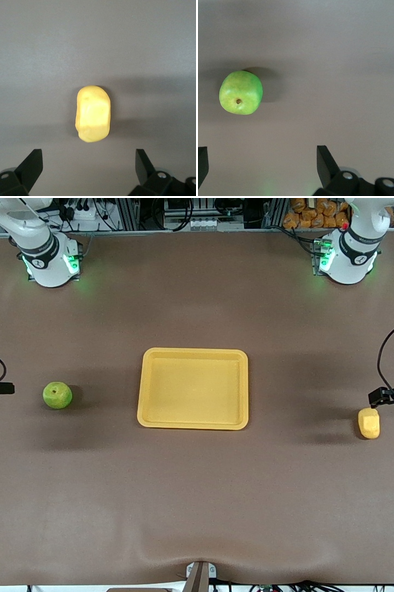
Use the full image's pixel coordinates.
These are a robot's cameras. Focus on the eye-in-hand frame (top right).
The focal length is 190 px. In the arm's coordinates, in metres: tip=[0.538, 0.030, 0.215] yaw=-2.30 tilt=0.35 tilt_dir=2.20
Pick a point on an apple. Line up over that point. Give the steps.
Apple: at (241, 92)
Where the gripper would land: (276, 63)
Gap right in the picture ~ -0.055 m
Gap up in the picture ~ -0.029 m
Picture right, in the arm's axes = (cos(yaw), sin(yaw)) = (cos(-2.30), sin(-2.30)) = (-0.666, -0.746)
Picture up, in the arm's axes = (-sin(yaw), cos(yaw)) = (0.746, -0.666)
Move = gap right * picture right + gap up * picture up = -0.055 * (-0.666, -0.746) + (-0.029) * (0.746, -0.666) = (0.015, 0.060) m
Goal = tip + move = (0.538, 0.030) + (0.015, 0.060) = (0.553, 0.090) m
Length of the move = sqrt(0.015**2 + 0.060**2) = 0.062 m
Lined up before moving (within 0.02 m)? 0.062 >= 0.02, so no
